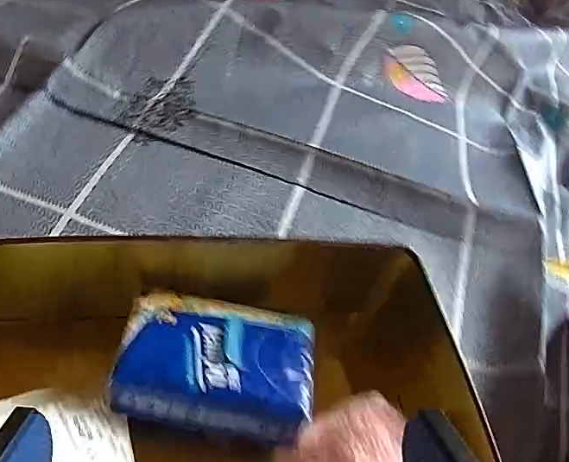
[request] Is it the surface at (426, 164) or the surface at (89, 167) that's farther from the camera?
[reply] the surface at (426, 164)
[request] dist the surface at (244, 452) to the surface at (426, 164)?
[reply] approximately 23.7 centimeters
[request] What's the camera depth reading for the surface at (143, 198)?
[reply] approximately 27.9 centimeters
[request] depth from camera for the surface at (244, 452)
[reply] approximately 20.2 centimeters
[request] how far away is the surface at (151, 164) from the camera in this shot
[reply] approximately 29.7 centimeters
[request] depth of the surface at (536, 42) relative to the surface at (200, 224), how much more
[reply] approximately 21.6 centimeters
[request] how far away is the surface at (143, 198) from the surface at (536, 42)
[reply] approximately 44.4 centimeters
